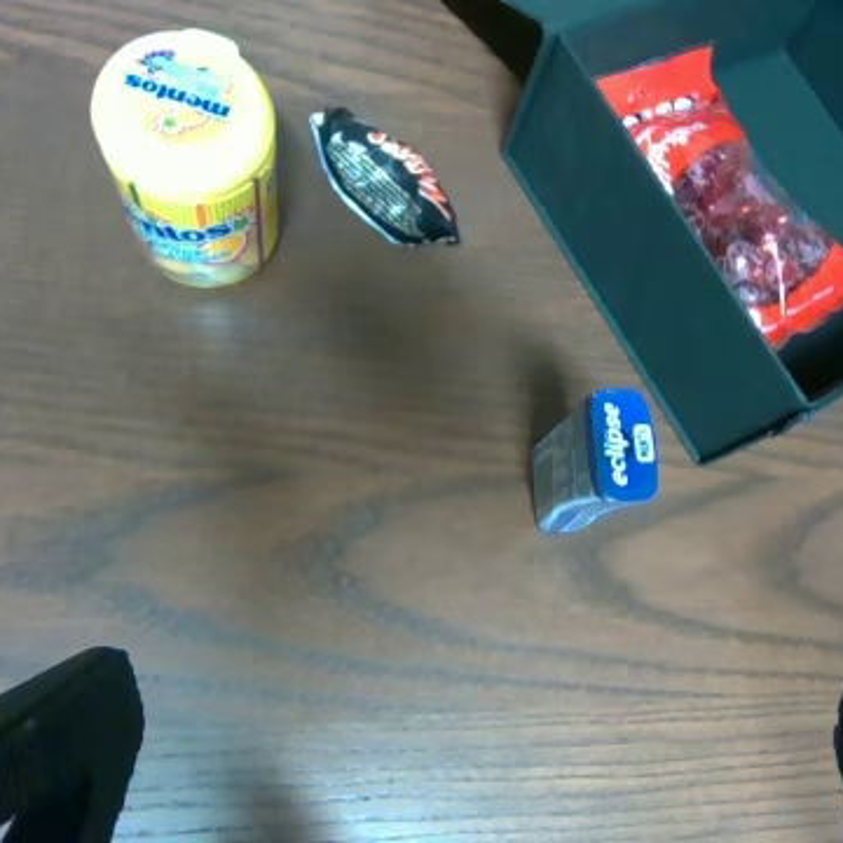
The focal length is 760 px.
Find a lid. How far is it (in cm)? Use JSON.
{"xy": [183, 113], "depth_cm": 23.8}
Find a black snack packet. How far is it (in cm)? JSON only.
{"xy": [380, 176], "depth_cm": 33.4}
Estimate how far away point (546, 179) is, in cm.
35.1
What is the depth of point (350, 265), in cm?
33.6
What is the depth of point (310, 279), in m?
0.330
